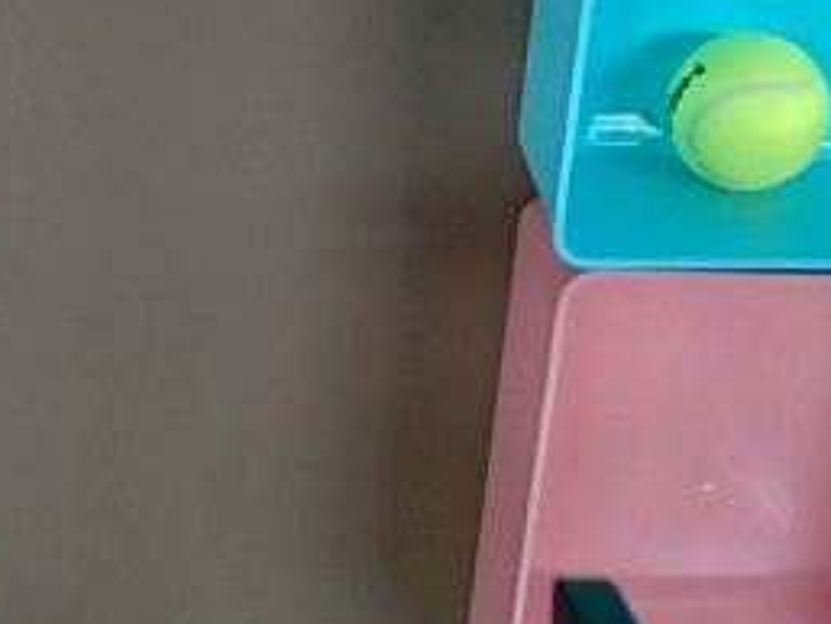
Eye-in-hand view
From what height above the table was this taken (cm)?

The lens's height over the table is 52.8 cm.

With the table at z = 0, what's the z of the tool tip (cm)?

The tool tip's height over the table is 39.3 cm.

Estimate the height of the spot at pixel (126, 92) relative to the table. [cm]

Measured up from the table, the spot at pixel (126, 92) is at 0.0 cm.

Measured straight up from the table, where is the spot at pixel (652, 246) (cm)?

Measured up from the table, the spot at pixel (652, 246) is at 8.4 cm.

